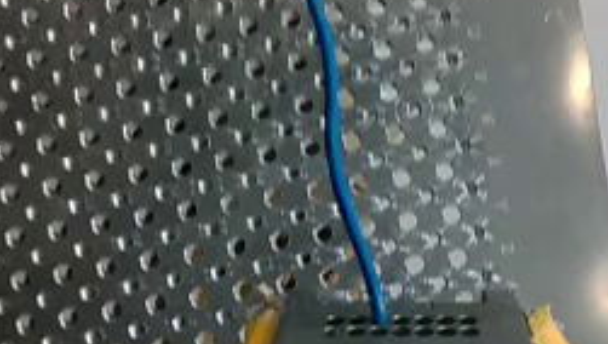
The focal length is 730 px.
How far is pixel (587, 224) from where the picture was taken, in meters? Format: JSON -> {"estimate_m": 0.317}
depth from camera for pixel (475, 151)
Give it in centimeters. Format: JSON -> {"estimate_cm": 32.9}
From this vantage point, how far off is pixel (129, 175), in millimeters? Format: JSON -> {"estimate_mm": 350}
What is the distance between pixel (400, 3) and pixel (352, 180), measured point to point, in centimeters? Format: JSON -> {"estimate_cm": 8.5}
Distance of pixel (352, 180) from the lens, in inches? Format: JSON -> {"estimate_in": 13.2}
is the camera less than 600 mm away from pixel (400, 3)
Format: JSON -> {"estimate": true}
